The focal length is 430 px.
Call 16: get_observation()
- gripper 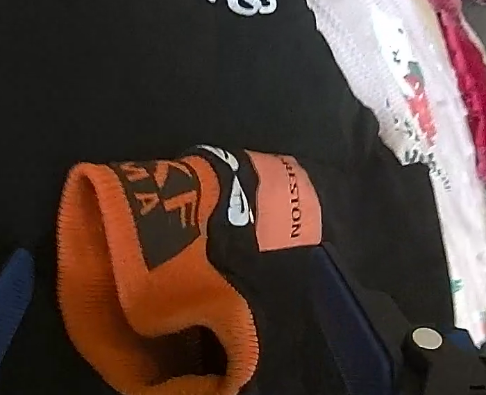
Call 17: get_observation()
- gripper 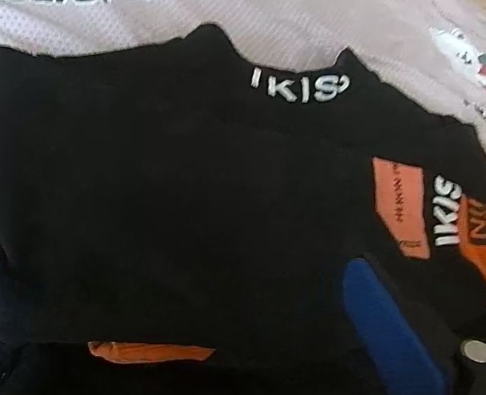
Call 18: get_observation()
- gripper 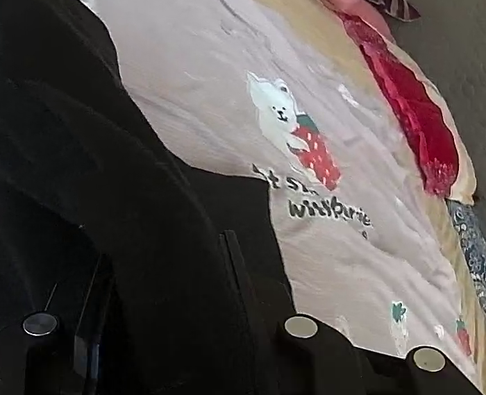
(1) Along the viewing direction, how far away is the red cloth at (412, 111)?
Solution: 1.096 m.
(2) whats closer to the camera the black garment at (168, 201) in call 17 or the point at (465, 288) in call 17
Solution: The black garment at (168, 201) in call 17.
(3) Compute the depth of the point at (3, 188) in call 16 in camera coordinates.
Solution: 0.094 m.
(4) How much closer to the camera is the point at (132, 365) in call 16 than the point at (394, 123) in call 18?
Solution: 0.916 m.
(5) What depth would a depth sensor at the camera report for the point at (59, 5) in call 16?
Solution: 0.113 m.
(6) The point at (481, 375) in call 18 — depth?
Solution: 0.755 m.
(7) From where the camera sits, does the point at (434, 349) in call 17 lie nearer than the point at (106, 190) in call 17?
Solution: Yep.
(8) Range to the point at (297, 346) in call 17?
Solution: 0.196 m.
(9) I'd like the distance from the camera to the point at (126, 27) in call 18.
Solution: 0.368 m.
